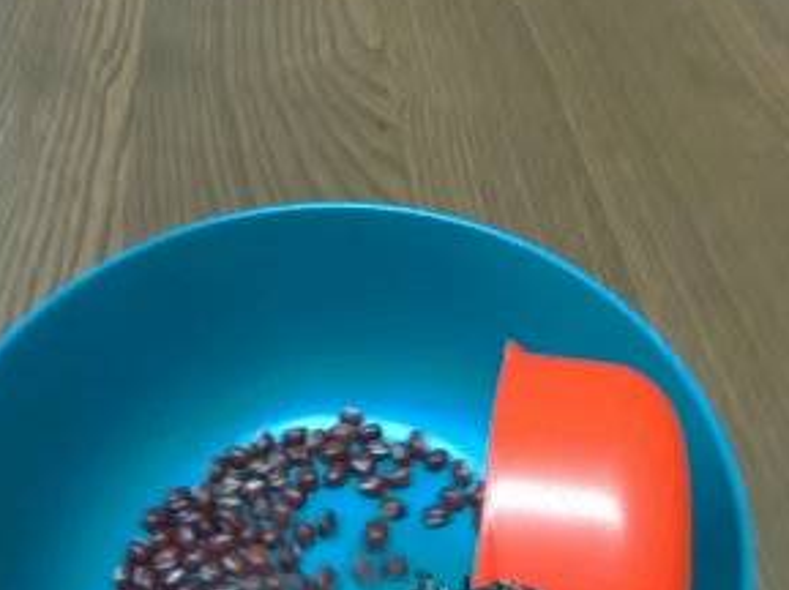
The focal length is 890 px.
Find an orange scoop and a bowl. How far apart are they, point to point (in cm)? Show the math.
Orange scoop: pixel (585, 528), depth: about 11.8 cm
Bowl: pixel (282, 312), depth: about 24.7 cm
Gap across the image: about 7.6 cm
Depth gap = 24.7 - 11.8 = 12.9 cm
Distance = sqrt(gap across the image^2 + depth gap^2) = sqrt(7.6^2 + 12.9^2) = 15.0 cm
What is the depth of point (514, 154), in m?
0.429
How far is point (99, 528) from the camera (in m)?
0.219
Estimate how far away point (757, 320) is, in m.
0.376
